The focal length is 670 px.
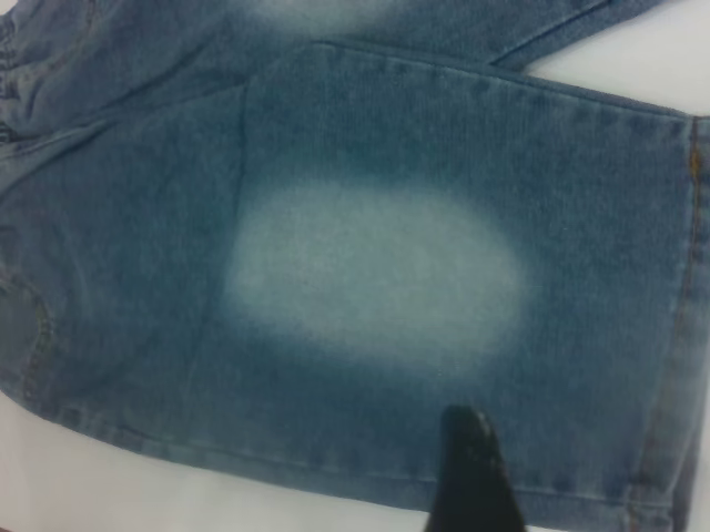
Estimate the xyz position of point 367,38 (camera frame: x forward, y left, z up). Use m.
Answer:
(0.376, -0.010, 0.130)

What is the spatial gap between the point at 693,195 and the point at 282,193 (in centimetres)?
20.7

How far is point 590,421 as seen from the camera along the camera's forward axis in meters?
0.306

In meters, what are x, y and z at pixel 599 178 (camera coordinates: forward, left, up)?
(0.324, -0.119, 0.045)

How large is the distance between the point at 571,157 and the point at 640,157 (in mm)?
30

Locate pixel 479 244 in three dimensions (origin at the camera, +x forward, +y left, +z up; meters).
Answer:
(0.334, -0.065, 0.014)

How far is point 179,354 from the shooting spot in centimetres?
38.5

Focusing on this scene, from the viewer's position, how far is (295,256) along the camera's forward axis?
1.225 feet

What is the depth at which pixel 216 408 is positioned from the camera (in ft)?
1.225

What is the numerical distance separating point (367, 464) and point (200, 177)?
18.6 cm

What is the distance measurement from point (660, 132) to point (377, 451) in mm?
203

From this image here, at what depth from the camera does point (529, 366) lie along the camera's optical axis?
0.317 m

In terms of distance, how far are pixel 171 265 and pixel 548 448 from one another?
0.744ft

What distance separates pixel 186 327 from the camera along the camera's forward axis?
0.386m

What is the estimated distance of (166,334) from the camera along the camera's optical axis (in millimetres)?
387

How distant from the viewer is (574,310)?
31.6 centimetres

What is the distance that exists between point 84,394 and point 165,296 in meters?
0.078

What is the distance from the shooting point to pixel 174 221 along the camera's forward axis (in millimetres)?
394
